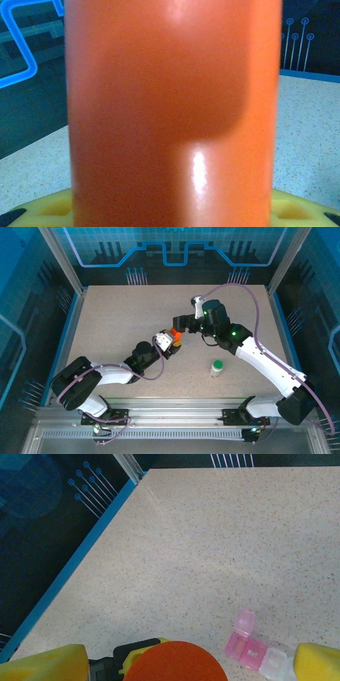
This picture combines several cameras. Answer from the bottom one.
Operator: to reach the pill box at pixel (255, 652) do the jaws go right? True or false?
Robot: True
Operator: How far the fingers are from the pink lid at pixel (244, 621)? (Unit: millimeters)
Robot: Around 267 millimeters
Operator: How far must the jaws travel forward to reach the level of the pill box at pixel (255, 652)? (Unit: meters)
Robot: Around 0.174 meters
